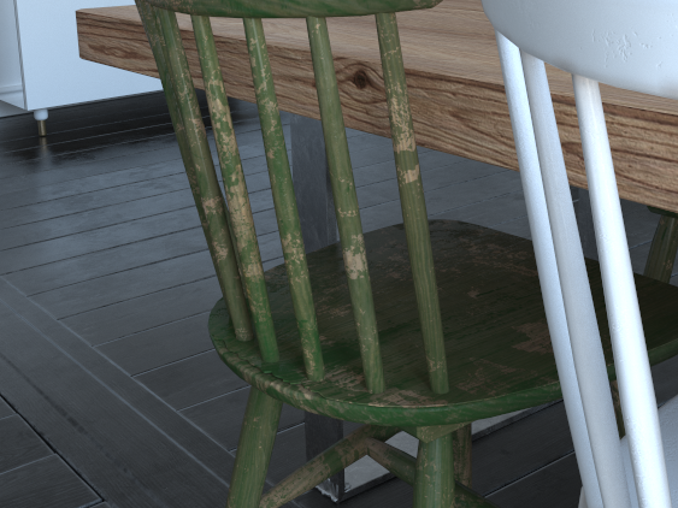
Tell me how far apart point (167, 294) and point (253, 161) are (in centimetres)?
114

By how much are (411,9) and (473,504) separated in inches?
23.8

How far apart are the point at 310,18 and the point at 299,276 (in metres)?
0.23

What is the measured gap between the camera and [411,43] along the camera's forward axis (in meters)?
0.95

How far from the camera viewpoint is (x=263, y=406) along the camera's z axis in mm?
1141

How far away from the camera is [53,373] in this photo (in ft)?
6.54

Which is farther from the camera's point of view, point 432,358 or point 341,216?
point 432,358

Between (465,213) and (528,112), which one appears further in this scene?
(465,213)

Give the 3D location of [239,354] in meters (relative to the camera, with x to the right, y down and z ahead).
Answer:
(-0.09, 0.09, 0.99)

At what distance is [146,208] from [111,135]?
3.26 ft

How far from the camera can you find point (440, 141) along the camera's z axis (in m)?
0.81

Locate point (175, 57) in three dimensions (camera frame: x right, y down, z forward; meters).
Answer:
(-0.14, -0.17, 0.91)

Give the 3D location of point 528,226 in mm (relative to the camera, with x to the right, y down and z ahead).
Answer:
(480, -70, 2697)

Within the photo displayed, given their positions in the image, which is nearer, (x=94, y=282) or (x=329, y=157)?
(x=329, y=157)

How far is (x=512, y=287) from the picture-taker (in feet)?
3.68

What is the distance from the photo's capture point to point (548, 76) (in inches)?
30.0

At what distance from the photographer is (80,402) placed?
74.1 inches

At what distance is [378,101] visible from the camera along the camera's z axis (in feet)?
2.82

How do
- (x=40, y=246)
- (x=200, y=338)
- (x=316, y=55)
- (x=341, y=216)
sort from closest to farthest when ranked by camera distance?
(x=316, y=55) → (x=341, y=216) → (x=200, y=338) → (x=40, y=246)

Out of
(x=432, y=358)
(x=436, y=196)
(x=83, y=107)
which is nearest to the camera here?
(x=432, y=358)

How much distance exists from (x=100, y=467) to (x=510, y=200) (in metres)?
1.56

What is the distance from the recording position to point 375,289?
3.71 feet

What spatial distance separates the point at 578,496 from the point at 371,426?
43 cm
